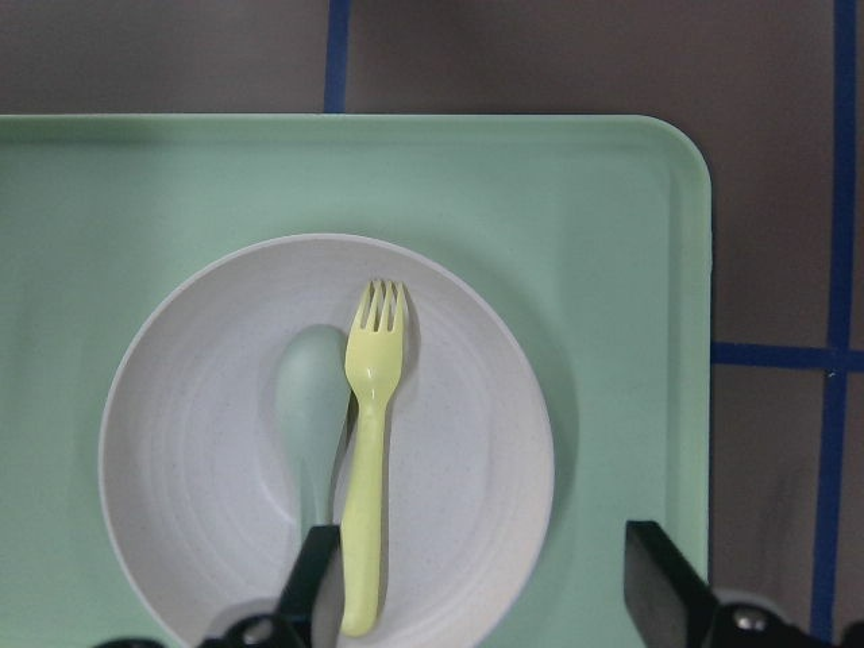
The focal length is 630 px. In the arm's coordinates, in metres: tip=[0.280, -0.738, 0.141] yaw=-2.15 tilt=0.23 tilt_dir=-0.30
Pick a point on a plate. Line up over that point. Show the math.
Plate: pixel (199, 502)
Going straight down, the gripper lands at: (482, 483)
Gap right in the image ≈ -0.132 m
Gap up in the image ≈ -0.008 m
Image right, in the arm's axes = (cos(yaw), sin(yaw)) = (cos(-2.15), sin(-2.15)) = (-0.547, -0.837)
Image up, in the arm's axes = (-sin(yaw), cos(yaw)) = (0.837, -0.547)
Move = gap right · image right + gap up · image up = -0.132 · (-0.547, -0.837) + (-0.008) · (0.837, -0.547) = (0.066, 0.115) m
Target = tip + move = (0.280, -0.738) + (0.066, 0.115) = (0.346, -0.623) m
Length of the move = √(0.066² + 0.115²) = 0.133 m
Already lined up (within 0.02 m)? 0.133 ≥ 0.02, so no
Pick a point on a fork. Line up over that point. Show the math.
Fork: pixel (373, 354)
Going straight down, the gripper lands at: (482, 483)
Gap right in the image ≈ -0.046 m
Gap up in the image ≈ 0.059 m
Image right, in the arm's axes = (cos(yaw), sin(yaw)) = (cos(-2.15), sin(-2.15)) = (-0.547, -0.837)
Image up, in the arm's axes = (-sin(yaw), cos(yaw)) = (0.837, -0.547)
Move = gap right · image right + gap up · image up = -0.046 · (-0.547, -0.837) + 0.059 · (0.837, -0.547) = (0.075, 0.006) m
Target = tip + move = (0.280, -0.738) + (0.075, 0.006) = (0.355, -0.732) m
Length of the move = √(0.075² + 0.006²) = 0.075 m
Already lined up (within 0.02 m)? 0.075 ≥ 0.02, so no
